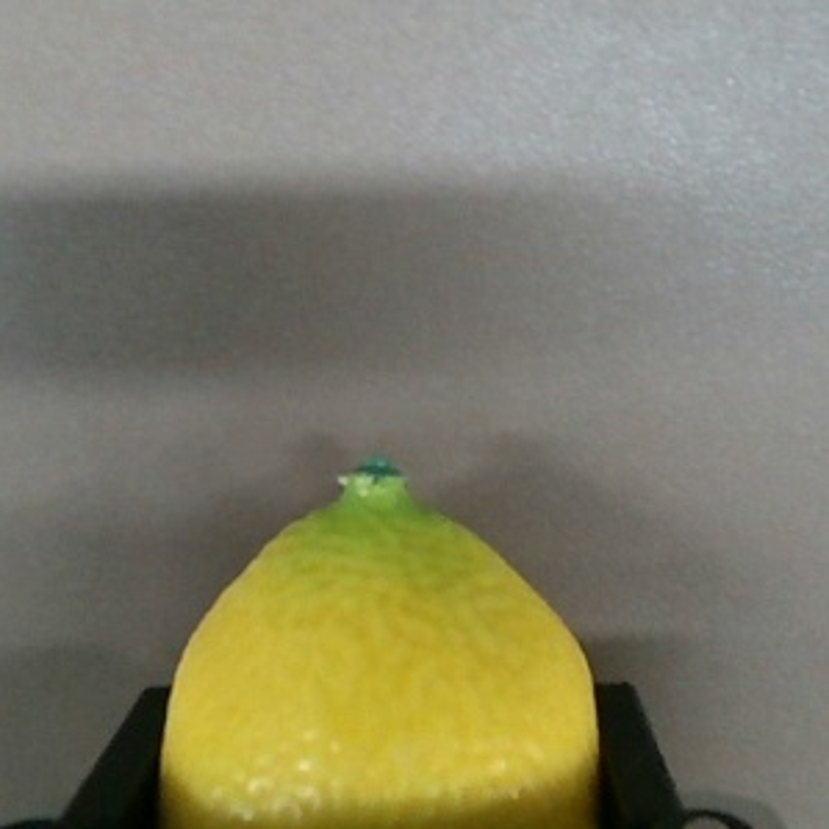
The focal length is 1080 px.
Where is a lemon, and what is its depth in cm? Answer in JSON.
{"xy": [378, 761], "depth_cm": 11.7}
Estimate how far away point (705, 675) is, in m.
0.172
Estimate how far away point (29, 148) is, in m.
0.162
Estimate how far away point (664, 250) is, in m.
0.162
